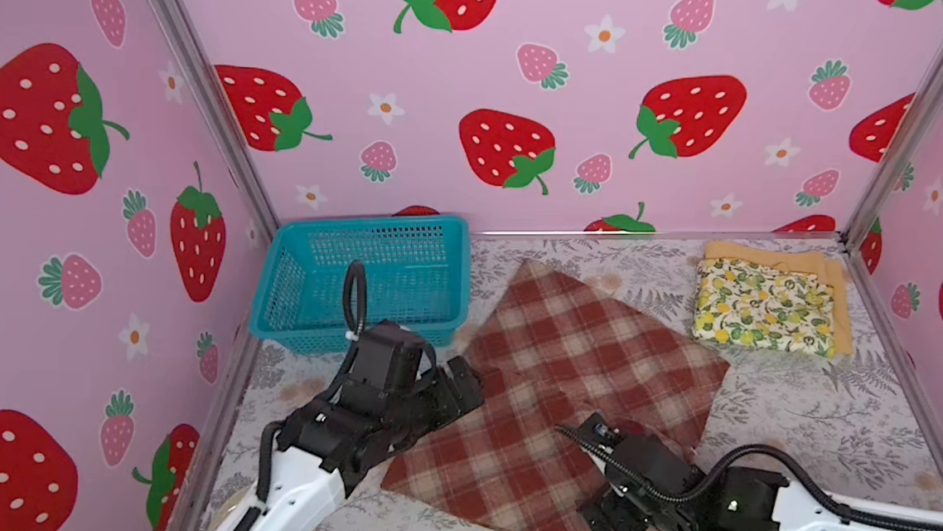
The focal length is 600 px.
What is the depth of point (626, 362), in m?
1.039
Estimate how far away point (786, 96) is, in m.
1.046
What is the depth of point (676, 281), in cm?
117.1
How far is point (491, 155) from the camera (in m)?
1.134
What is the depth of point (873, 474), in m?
0.919
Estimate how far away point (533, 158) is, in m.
1.142
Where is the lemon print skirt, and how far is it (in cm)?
(782, 311), 107.9 cm
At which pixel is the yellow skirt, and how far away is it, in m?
(812, 264), 1.182 m
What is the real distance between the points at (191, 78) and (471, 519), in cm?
81.1
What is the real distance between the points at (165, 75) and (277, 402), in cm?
53.3
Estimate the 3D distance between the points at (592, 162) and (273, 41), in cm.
57.4
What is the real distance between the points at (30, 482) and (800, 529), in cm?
79.9
